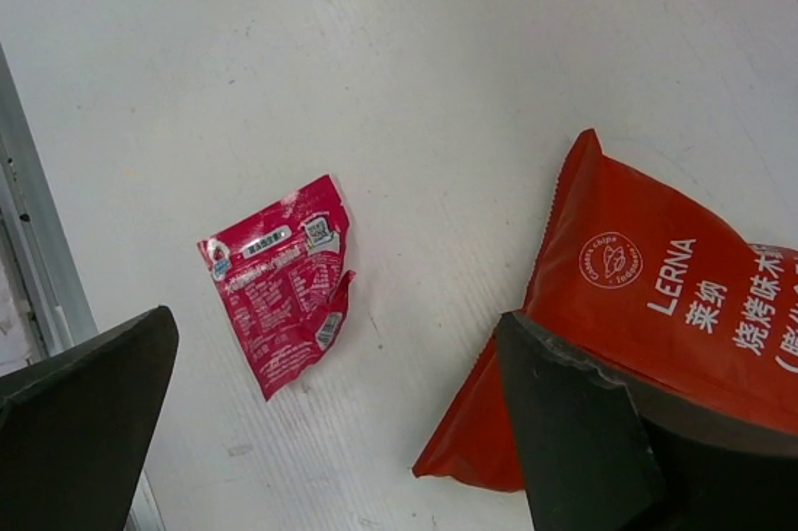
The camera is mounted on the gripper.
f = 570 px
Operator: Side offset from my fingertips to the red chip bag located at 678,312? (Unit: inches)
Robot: Looks like 5.2 in right.
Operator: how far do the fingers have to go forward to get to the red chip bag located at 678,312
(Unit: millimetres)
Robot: 45 mm.
